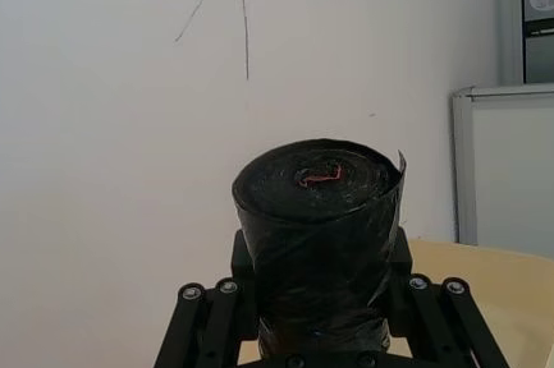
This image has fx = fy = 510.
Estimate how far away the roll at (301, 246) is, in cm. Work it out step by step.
True size ≈ 4.4 cm
Opposite edges: (248, 249), (393, 243)
Size in the image = √((393 − 248)² + (249 − 243)²) = 145 px
Depth = focal length × true size ÷ size in the image = 510 × 4.4 ÷ 145 = 15.5 cm
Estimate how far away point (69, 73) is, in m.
0.32
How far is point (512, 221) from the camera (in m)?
0.84
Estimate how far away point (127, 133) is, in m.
0.36
